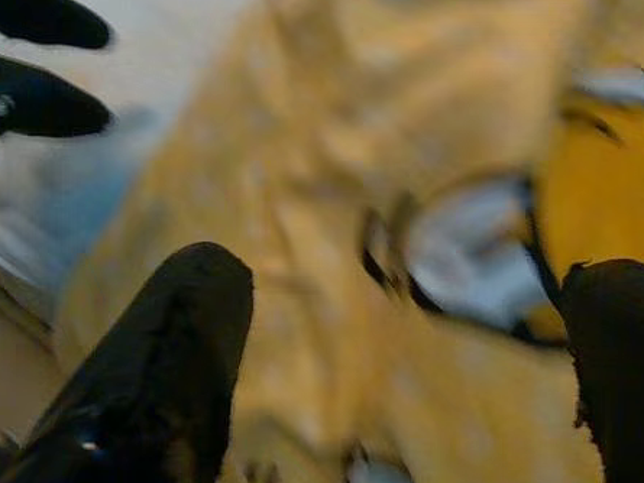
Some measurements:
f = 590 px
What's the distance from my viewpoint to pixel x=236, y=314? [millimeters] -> 97
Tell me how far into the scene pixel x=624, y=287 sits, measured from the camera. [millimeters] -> 86
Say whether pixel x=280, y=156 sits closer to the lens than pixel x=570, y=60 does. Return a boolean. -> False
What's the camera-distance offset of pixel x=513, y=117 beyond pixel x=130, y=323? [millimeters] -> 120
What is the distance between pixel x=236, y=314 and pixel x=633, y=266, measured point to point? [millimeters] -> 65
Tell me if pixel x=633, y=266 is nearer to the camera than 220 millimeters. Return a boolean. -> True
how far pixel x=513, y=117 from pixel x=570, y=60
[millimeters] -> 29
